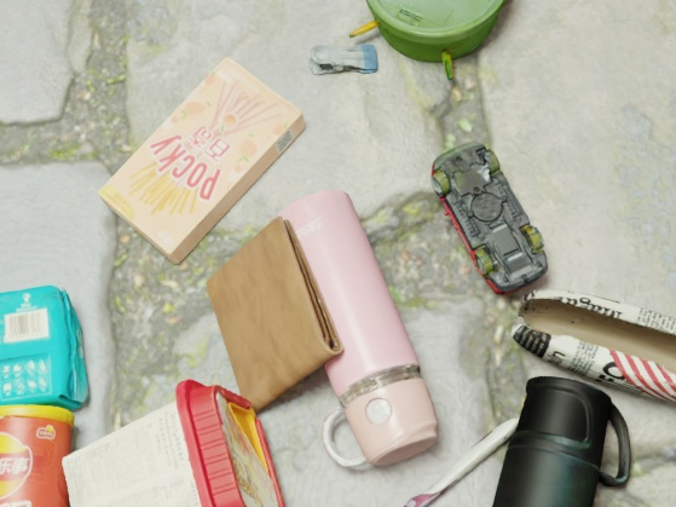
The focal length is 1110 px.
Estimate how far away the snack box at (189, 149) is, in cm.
89.0
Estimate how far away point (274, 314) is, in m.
0.807
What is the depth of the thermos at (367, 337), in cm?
81.4
